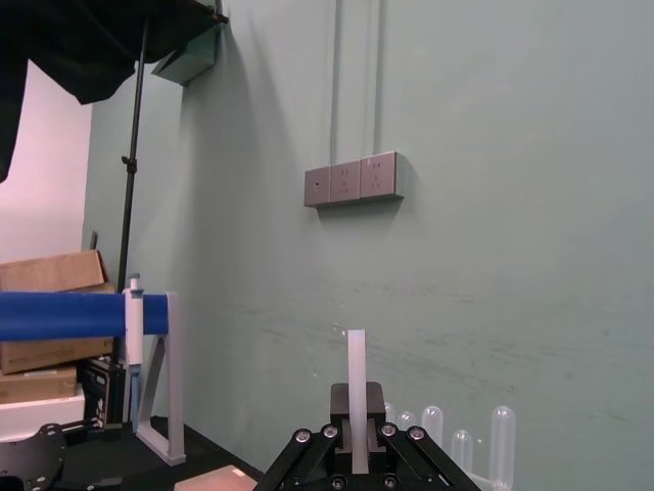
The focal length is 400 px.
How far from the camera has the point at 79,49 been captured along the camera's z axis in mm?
1185

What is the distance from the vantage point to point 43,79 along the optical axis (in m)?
2.339

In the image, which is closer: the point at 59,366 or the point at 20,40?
the point at 20,40

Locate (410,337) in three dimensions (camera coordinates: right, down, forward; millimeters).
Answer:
(154, 166, 785)

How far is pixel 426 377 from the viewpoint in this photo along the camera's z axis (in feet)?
2.465

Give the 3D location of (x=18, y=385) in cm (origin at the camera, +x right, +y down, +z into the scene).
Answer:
(-117.3, 50.0, 149.8)

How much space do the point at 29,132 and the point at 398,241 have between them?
8.074ft

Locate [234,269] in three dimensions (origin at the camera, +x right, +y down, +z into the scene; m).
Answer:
(-0.297, 0.054, 1.241)

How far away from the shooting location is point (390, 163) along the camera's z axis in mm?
815

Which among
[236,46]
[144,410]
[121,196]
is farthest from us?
[121,196]

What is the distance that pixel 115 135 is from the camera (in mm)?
2184

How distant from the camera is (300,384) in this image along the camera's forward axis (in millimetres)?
990

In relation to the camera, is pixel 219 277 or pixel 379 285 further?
pixel 219 277

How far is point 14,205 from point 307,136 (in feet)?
6.811

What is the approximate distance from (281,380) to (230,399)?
257 millimetres

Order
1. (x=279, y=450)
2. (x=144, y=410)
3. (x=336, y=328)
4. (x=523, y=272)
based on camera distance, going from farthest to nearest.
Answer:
(x=279, y=450) → (x=336, y=328) → (x=144, y=410) → (x=523, y=272)

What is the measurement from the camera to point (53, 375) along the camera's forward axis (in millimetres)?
1561

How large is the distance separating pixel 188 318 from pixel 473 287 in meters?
1.057

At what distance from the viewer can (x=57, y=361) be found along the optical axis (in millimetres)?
1655

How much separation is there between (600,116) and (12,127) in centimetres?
141.0

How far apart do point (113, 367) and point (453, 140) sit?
1.114m

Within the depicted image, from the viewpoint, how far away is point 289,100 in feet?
3.675

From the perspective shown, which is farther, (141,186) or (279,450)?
(141,186)
